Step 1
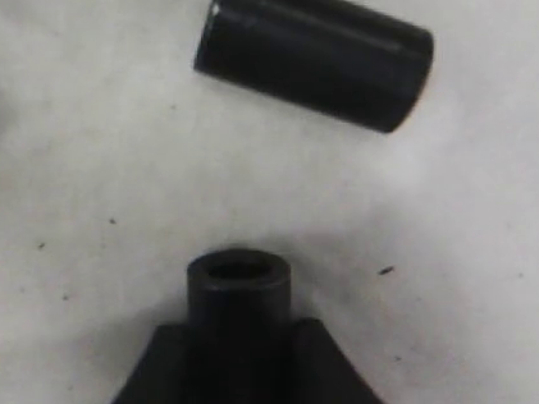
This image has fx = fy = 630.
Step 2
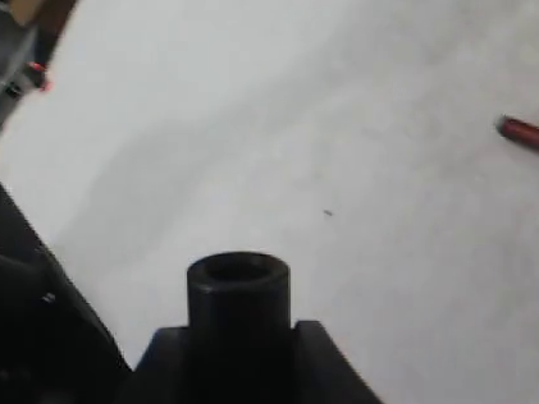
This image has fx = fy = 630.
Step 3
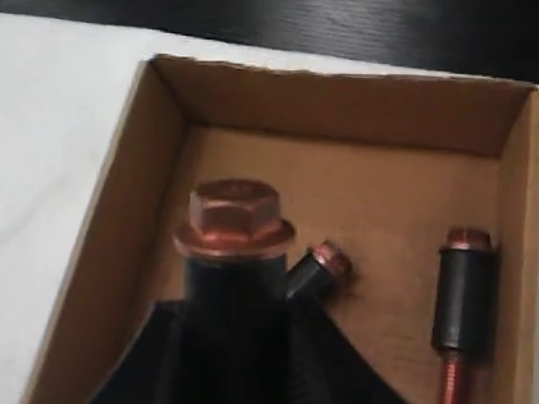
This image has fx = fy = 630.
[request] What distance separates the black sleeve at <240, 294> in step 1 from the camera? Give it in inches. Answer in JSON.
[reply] {"result_in": 3.8}
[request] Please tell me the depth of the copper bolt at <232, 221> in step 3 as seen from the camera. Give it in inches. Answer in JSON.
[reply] {"result_in": 4.0}
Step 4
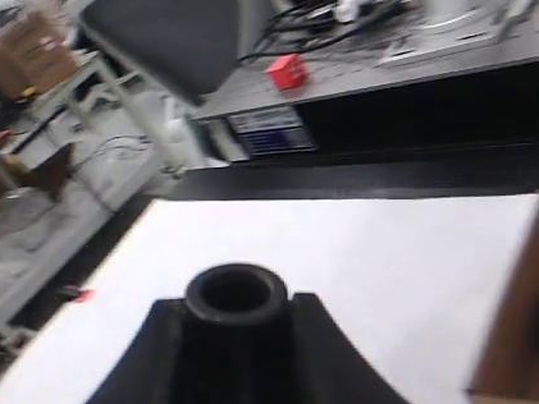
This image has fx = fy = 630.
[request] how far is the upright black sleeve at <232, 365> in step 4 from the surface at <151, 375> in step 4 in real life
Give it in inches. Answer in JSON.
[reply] {"result_in": 0.5}
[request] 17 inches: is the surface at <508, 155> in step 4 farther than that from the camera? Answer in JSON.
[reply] {"result": true}
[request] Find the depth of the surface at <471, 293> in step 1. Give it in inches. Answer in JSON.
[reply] {"result_in": 4.7}
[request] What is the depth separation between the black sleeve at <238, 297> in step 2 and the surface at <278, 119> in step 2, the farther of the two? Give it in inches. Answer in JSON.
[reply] {"result_in": 12.2}
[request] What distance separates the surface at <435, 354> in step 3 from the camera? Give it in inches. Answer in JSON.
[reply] {"result_in": 9.2}
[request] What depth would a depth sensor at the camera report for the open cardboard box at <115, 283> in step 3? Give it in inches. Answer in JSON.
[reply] {"result_in": 9.8}
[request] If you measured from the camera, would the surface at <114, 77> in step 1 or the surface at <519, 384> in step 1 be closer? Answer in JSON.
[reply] {"result": "surface at <114, 77> in step 1"}
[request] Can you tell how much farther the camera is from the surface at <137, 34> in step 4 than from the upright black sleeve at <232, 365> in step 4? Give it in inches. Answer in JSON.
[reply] {"result_in": 48.9}
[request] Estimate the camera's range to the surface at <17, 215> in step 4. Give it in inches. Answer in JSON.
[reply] {"result_in": 102.5}
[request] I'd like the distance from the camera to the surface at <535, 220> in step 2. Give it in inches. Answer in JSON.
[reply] {"result_in": 11.0}
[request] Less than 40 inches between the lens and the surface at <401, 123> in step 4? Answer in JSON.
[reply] {"result": true}
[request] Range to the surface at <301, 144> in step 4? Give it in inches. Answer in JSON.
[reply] {"result_in": 31.0}
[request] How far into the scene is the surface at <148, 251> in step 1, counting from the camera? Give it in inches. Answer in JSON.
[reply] {"result_in": 4.3}
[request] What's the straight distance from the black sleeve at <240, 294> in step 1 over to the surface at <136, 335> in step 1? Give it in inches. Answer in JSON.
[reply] {"result_in": 1.1}
